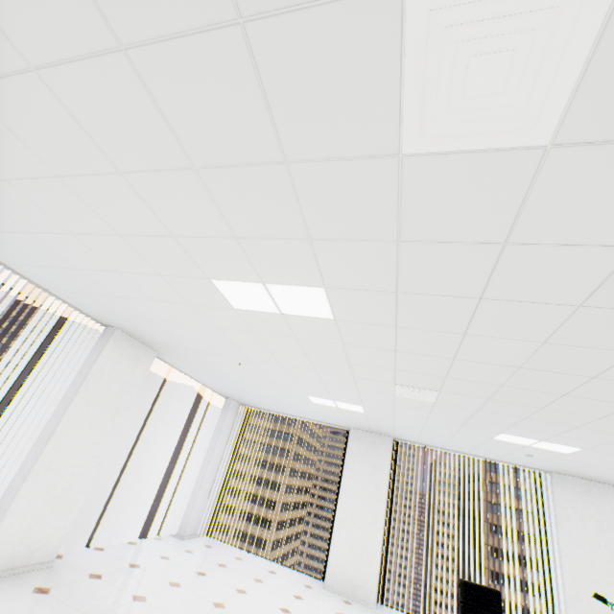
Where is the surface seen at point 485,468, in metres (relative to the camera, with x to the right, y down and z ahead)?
(35.26, 31.86, 60.50)

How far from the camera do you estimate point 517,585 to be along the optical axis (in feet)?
168

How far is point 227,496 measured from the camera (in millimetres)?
68562

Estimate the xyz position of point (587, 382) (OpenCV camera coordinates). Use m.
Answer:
(2.29, 0.61, 2.51)

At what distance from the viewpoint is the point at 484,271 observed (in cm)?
168

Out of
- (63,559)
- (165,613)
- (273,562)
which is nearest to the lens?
(165,613)

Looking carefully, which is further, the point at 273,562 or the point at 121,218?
the point at 273,562

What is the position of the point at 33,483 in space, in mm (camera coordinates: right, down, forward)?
(-3304, 2124, 3703)

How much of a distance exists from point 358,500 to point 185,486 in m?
3.90

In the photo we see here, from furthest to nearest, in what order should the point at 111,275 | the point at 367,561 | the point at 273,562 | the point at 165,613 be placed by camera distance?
the point at 273,562
the point at 367,561
the point at 165,613
the point at 111,275

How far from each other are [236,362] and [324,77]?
13.4 ft

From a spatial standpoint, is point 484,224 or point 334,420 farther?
point 334,420

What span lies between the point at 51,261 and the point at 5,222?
0.54 metres

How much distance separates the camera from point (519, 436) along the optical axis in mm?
4383

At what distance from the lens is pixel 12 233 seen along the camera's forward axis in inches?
106

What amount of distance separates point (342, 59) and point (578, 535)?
323 inches

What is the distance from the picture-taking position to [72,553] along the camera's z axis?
4.52 metres

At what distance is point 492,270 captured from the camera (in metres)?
1.66

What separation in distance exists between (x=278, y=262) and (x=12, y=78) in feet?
4.94

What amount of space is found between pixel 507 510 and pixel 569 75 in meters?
76.6

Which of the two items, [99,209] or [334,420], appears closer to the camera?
[99,209]

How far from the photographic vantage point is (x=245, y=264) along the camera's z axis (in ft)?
7.26

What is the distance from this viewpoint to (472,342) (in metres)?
2.40
